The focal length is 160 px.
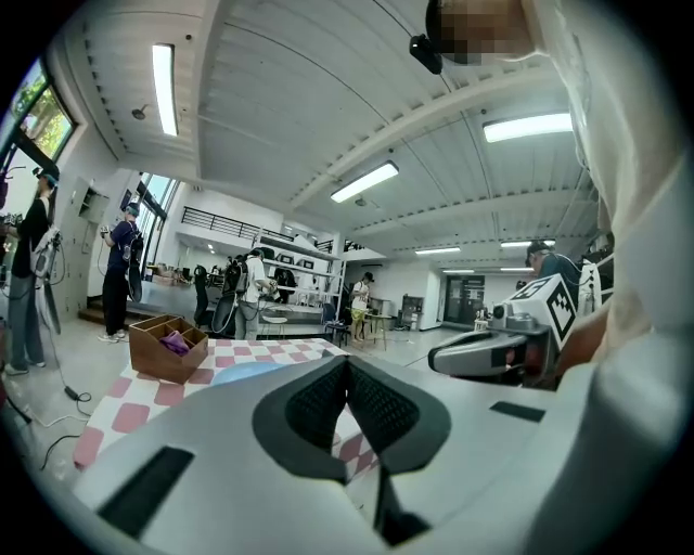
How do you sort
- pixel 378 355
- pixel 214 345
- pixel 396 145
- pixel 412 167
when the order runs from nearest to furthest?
pixel 214 345
pixel 396 145
pixel 412 167
pixel 378 355

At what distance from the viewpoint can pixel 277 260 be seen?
9.442ft

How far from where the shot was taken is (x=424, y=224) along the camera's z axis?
11.434 feet

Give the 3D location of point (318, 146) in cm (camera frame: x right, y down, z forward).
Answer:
(-36.2, -169.9, 182.6)

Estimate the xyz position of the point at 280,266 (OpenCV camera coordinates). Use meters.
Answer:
(-1.207, -0.166, 2.903)

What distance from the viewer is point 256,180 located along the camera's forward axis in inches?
101.89

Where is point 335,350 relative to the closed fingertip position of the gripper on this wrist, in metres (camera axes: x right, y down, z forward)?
(-0.057, 0.316, 0.645)

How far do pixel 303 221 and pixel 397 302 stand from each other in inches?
151.79

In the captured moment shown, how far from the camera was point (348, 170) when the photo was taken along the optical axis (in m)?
2.242

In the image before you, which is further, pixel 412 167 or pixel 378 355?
pixel 378 355

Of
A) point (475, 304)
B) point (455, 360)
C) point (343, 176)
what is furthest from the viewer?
point (475, 304)

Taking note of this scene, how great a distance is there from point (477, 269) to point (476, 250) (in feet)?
3.443

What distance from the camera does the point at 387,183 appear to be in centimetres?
242.1

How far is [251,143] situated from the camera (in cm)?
171.8

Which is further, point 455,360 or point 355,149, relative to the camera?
point 355,149

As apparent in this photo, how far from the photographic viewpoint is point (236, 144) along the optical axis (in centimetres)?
169.7

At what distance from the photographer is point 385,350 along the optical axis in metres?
3.114

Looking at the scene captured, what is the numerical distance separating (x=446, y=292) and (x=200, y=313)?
21.794 ft

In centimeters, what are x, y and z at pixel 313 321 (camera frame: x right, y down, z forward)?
(-74.8, 109.4, 373.9)

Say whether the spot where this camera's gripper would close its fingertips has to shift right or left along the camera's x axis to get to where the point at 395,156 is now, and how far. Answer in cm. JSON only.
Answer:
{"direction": "right", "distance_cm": 64.4}

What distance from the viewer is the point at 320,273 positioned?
3.550m

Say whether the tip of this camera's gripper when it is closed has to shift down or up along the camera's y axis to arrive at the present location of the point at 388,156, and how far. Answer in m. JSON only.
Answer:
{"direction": "up", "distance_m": 1.621}

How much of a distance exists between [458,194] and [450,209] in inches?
15.87

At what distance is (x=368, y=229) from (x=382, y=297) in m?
2.444

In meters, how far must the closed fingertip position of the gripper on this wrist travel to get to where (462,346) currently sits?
0.112

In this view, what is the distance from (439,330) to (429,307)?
1234 mm

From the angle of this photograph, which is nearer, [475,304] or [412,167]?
[412,167]
